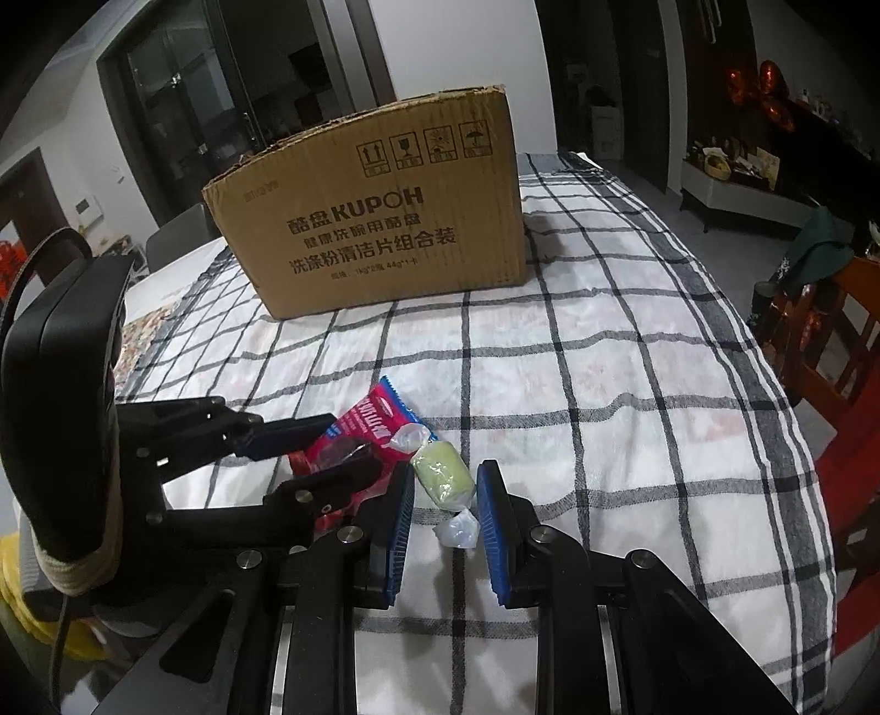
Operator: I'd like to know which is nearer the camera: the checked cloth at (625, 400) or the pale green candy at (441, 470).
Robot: pale green candy
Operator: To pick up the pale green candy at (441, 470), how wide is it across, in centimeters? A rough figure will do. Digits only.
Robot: 2
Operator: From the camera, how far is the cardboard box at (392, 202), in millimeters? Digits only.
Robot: 203
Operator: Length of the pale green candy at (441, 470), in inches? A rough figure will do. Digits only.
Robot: 1
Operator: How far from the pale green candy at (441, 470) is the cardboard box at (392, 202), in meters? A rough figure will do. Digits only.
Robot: 0.18
